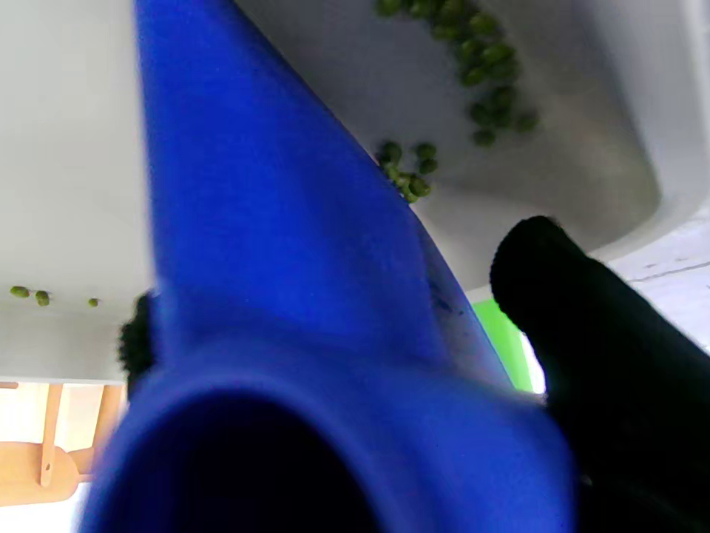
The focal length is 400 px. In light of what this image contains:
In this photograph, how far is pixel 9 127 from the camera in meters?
0.105

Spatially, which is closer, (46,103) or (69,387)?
(46,103)

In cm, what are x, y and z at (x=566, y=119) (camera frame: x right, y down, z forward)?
(6.2, -4.3, 11.7)

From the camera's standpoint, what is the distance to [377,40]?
0.091 metres

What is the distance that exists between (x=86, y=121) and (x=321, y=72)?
0.206ft

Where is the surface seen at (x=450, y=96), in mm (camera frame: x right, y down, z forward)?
(25, -45, 107)

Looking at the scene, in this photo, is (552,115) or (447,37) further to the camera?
(552,115)

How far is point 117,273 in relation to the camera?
198mm

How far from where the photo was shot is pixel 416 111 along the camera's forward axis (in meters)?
0.111

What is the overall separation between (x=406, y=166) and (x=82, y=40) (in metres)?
0.090

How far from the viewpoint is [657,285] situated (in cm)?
29.4

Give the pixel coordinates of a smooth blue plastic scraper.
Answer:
(281,221)

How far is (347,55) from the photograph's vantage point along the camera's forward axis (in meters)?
0.094

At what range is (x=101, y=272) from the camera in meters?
0.195

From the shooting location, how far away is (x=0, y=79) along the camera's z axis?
0.091 metres

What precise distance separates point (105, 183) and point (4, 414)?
0.390 m

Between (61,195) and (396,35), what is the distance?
11.9 centimetres

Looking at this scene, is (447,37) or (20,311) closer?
(447,37)
